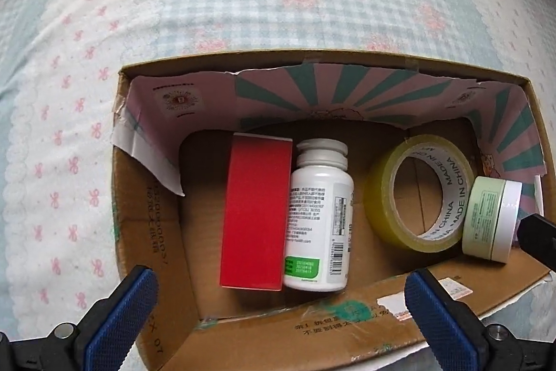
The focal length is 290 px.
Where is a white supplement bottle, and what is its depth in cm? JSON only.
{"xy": [318, 246], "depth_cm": 18.8}
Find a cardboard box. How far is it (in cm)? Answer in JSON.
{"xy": [206, 334], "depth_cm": 17.4}
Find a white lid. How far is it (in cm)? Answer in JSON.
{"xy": [511, 196], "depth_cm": 17.5}
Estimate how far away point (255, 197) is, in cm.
19.0
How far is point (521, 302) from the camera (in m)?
0.250
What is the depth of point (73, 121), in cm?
22.1
